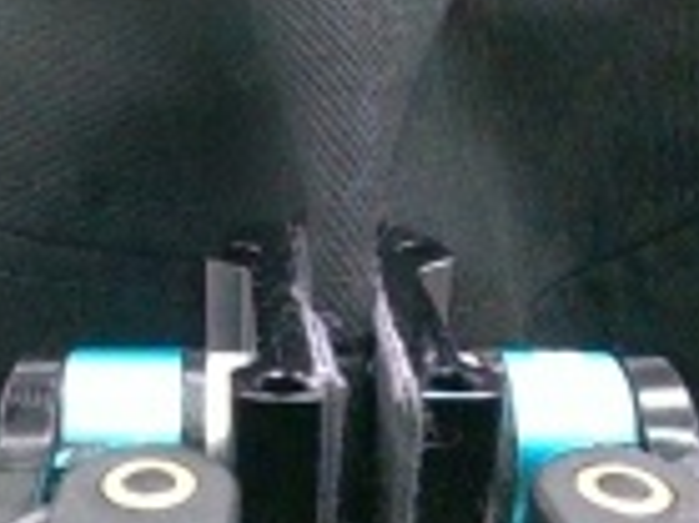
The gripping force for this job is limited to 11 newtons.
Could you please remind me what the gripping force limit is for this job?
The gripping force limit for this job is 11 newtons.
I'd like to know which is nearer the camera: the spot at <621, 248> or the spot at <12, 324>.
spot at <12, 324>
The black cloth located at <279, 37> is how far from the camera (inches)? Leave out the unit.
4.2
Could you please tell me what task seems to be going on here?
Gripping or handling dark fabric
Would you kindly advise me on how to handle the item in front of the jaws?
Please grip it gently and move it slowly so that it doesn't snag or get pulled out of shape.
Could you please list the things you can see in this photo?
I can see dark fabric with a finely ribbed section, and a gripper with black jaws, bright turquoise parts and grey pieces with pale rings.
